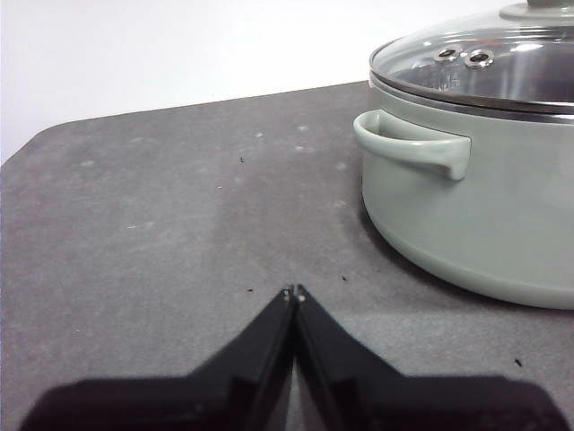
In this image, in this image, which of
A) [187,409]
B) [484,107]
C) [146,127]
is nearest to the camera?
[187,409]

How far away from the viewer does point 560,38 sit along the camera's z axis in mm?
310

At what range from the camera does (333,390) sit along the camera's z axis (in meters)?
0.071

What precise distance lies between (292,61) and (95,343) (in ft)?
1.991

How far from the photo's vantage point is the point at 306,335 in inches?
3.78

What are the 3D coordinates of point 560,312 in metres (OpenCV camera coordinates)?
(0.173, 0.063, 0.266)

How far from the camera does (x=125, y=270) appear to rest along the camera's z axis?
0.351 metres

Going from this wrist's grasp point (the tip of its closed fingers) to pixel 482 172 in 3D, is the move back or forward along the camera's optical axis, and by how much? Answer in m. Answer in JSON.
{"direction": "forward", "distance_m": 0.100}

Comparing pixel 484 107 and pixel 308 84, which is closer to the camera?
pixel 484 107

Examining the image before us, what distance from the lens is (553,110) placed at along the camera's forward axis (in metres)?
0.194

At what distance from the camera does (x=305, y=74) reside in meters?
0.762

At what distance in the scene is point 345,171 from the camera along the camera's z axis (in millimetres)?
462

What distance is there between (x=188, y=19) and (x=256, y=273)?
1.740 ft

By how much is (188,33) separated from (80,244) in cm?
45.0

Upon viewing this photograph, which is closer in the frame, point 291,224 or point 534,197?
point 534,197

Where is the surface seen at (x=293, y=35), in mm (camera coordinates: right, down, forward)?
(0, -319, 723)

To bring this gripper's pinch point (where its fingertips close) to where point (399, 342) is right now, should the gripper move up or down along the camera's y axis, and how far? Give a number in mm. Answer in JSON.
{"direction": "down", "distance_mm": 52}

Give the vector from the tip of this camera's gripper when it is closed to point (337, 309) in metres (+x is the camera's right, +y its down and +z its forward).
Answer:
(0.030, 0.037, 0.168)

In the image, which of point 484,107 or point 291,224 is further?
point 291,224

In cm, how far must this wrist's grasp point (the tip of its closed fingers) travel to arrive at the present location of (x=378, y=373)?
4.7

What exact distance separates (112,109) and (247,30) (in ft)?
0.910

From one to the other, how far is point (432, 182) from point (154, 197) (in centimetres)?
32.3

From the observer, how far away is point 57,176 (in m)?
0.537

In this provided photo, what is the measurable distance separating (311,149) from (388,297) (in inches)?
10.74

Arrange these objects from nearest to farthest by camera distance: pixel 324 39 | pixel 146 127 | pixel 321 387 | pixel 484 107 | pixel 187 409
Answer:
pixel 187 409 < pixel 321 387 < pixel 484 107 < pixel 146 127 < pixel 324 39

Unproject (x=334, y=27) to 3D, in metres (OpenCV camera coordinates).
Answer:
(0.072, -0.335, 0.727)

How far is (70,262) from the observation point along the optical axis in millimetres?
370
